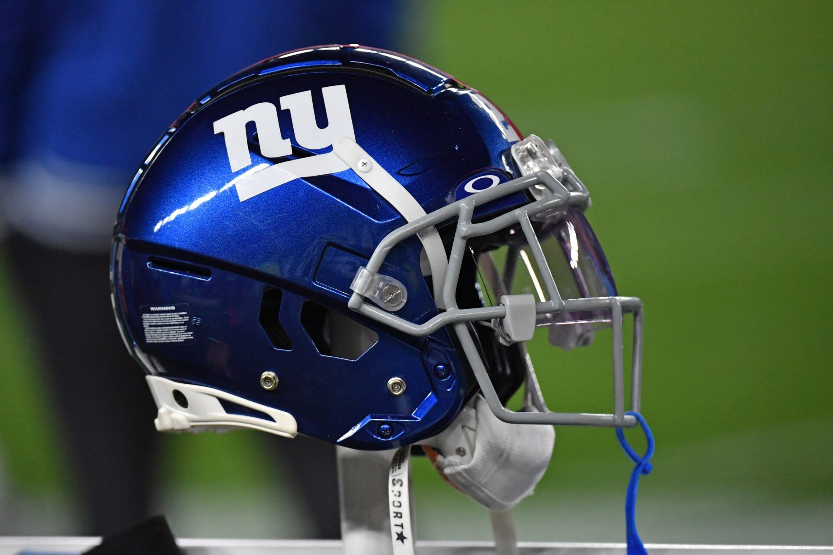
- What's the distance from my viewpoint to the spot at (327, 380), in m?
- About 0.626 metres.
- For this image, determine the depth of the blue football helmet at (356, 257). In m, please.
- About 0.614 metres.
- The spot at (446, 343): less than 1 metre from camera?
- Yes.
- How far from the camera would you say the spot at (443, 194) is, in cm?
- About 61.8 centimetres.
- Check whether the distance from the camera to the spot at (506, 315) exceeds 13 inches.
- Yes.
